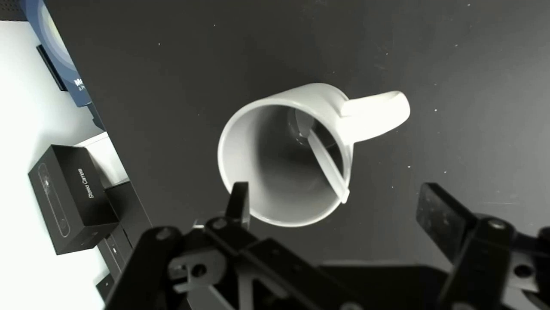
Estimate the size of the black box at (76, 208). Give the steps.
True size ≈ 22.7 cm
Edge pixels: (53, 145), (91, 247)
Apparent size = √((91 - 53)² + (247 - 145)²) = 109 px
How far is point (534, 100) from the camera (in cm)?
24.8
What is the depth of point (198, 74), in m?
0.334
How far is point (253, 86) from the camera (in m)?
0.319
